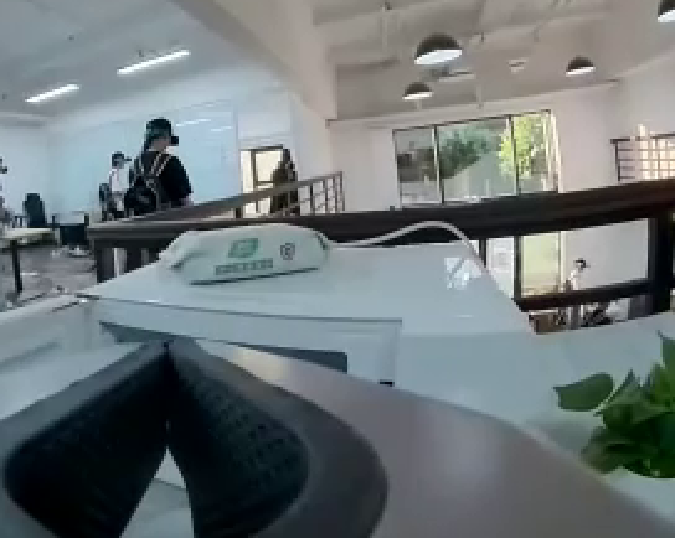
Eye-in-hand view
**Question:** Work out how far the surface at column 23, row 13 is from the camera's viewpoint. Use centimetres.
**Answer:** I'd estimate 267.0 cm.

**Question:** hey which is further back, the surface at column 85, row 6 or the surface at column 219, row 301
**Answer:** The more distant is the surface at column 85, row 6.

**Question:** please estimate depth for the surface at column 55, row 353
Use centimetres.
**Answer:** About 34.4 cm from the camera.

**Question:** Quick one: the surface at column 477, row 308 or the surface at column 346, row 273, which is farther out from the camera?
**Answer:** I think the surface at column 346, row 273.

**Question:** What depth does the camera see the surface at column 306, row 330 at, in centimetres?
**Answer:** Around 34.8 cm.

